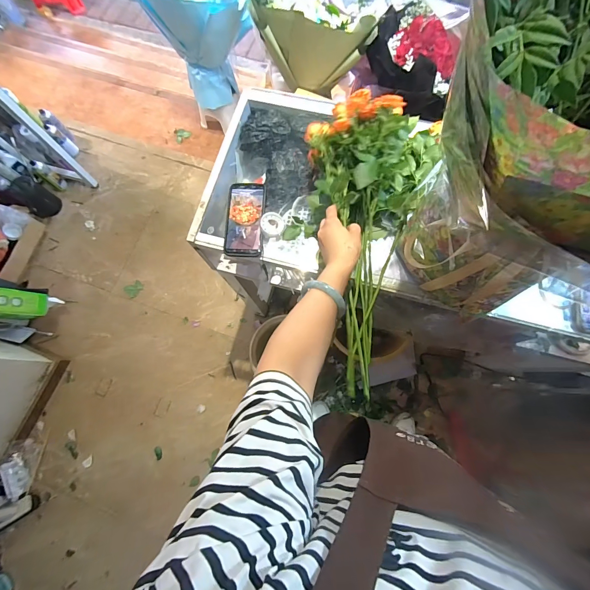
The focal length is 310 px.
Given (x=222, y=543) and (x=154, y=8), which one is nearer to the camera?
(x=222, y=543)

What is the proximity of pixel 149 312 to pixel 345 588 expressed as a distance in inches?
54.09

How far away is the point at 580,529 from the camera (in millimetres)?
955

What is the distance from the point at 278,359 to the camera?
355 millimetres

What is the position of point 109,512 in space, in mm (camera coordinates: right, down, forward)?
(-710, 831, 1197)

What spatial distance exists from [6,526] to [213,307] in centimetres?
107.8

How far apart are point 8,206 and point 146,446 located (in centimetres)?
117.0

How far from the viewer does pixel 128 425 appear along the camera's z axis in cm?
125.6

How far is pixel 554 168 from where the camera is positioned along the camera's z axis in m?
0.191

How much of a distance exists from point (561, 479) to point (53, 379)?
1874 millimetres

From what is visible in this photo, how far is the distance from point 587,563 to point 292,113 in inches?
59.82

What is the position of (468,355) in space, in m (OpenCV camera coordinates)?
(0.685, 0.239, 1.238)

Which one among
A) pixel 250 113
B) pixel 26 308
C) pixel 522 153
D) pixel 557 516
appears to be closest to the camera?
pixel 522 153

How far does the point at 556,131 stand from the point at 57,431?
165.7 centimetres

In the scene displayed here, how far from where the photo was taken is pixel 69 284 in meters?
1.414

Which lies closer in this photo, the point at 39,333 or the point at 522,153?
the point at 522,153

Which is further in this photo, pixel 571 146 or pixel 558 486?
pixel 558 486

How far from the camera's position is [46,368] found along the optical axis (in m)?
1.244

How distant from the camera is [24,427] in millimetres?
1222

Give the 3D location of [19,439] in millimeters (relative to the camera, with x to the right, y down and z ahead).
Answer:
(-1069, 560, 1215)

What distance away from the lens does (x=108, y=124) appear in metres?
1.815

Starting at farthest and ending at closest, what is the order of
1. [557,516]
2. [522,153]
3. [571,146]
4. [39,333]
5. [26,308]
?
1. [39,333]
2. [26,308]
3. [557,516]
4. [522,153]
5. [571,146]

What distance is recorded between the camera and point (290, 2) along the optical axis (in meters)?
1.178
